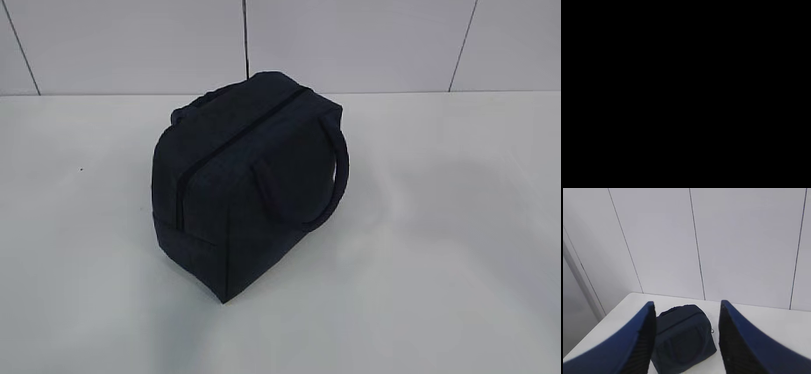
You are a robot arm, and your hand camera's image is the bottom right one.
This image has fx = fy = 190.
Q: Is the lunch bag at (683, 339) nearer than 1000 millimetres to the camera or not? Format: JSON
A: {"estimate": true}
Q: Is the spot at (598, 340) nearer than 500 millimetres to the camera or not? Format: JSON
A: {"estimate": false}
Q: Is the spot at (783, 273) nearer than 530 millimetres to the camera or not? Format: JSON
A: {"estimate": false}
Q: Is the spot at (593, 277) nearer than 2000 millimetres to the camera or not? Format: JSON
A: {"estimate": true}
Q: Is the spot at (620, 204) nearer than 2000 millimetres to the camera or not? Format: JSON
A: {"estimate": true}
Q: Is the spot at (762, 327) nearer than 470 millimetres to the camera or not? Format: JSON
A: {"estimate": false}
